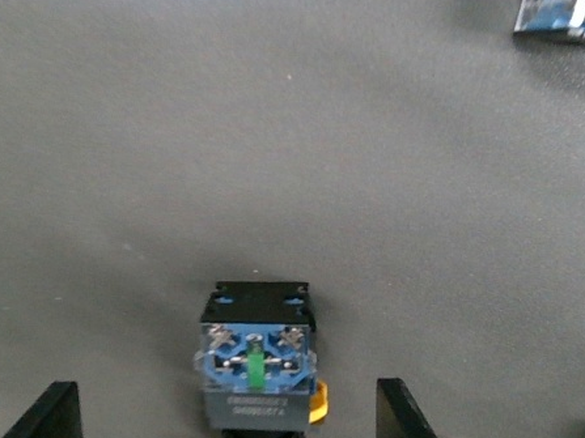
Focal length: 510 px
The distance between the camera and the point at (327, 26) comes out to 14.7cm.
The picture puts the point at (359, 171) at a depth of 16.0cm.
The range offset of the point at (93, 387) beyond the point at (262, 145) is 3.1cm.
The Euclidean distance from the point at (327, 26) to the point at (378, 411) measures 11.2cm.
The point at (378, 411) has a depth from the camera of 14.7cm.
From the viewpoint of this photo, the point at (25, 181) is 16.5cm away.
The point at (5, 123) sits 15.9cm from the camera.
